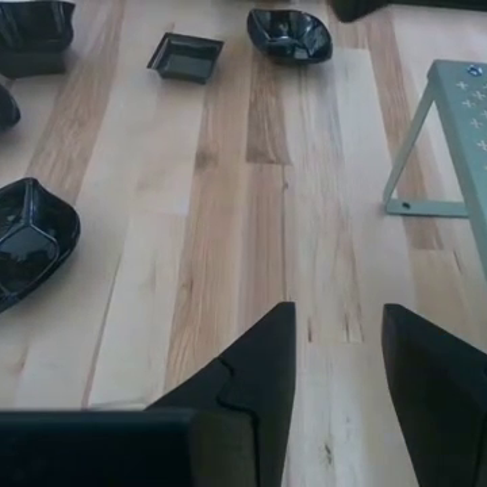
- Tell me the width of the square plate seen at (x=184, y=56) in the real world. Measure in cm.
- approximately 6.0 cm
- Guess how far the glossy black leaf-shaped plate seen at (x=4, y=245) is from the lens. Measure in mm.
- approximately 311 mm
